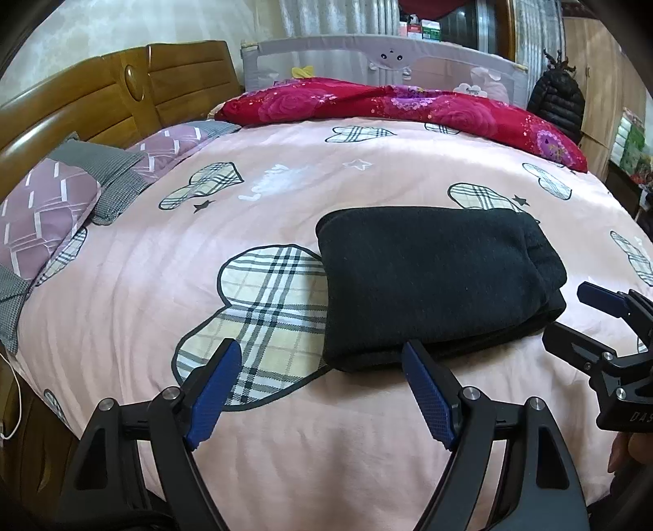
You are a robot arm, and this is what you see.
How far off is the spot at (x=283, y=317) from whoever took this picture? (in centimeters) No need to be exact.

23

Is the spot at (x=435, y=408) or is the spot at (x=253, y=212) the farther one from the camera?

spot at (x=253, y=212)

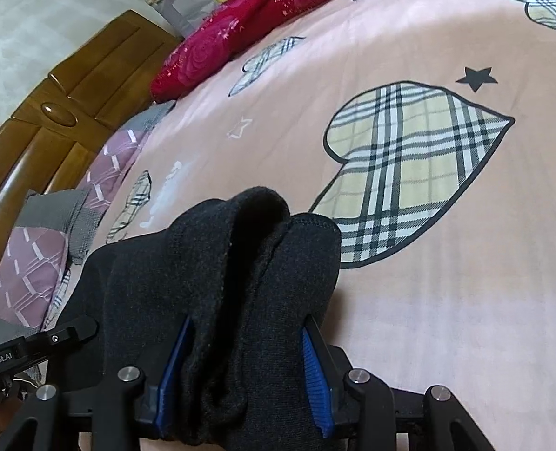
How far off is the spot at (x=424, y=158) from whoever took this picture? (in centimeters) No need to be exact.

20

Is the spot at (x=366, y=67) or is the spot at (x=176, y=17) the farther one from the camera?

spot at (x=176, y=17)

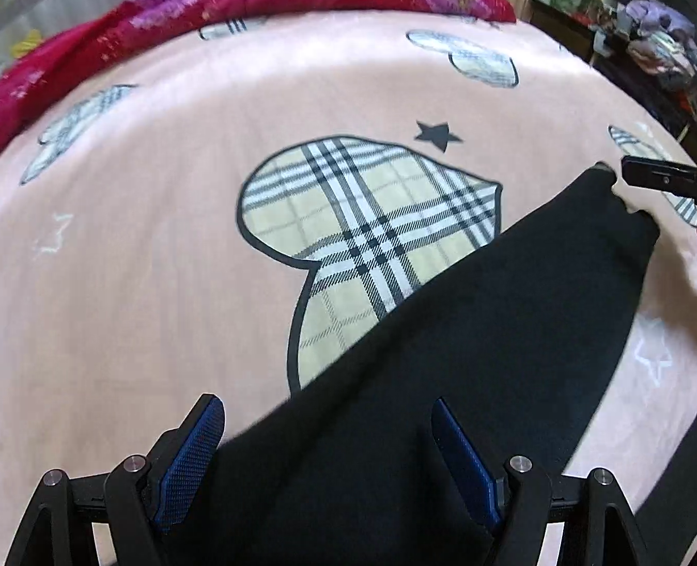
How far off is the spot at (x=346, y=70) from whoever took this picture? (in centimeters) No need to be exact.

36

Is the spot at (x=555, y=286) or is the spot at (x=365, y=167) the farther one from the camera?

spot at (x=365, y=167)

